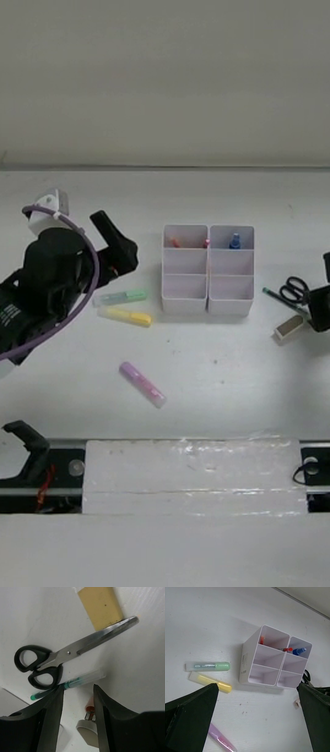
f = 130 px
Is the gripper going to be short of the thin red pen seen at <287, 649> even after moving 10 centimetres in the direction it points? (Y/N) Y.
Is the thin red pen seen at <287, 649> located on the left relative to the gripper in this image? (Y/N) N.
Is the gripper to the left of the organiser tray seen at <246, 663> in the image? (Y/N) N.
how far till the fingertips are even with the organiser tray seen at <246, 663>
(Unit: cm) 18.7 centimetres.
